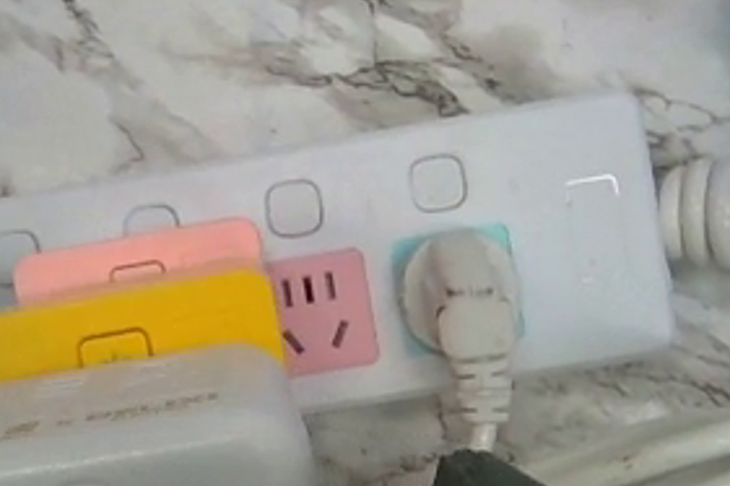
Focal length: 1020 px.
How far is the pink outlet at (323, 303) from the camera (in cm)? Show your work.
Actual size ≈ 3.4 cm
Edges: (314, 256), (337, 371)
Apparent size = √((337 - 314)² + (371 - 256)²) = 117 px
Depth = focal length × actual size / apparent size = 1020 × 3.4 / 117 = 29.6 cm
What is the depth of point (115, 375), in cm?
15.9
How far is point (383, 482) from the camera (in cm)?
32.4
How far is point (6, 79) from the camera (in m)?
0.346
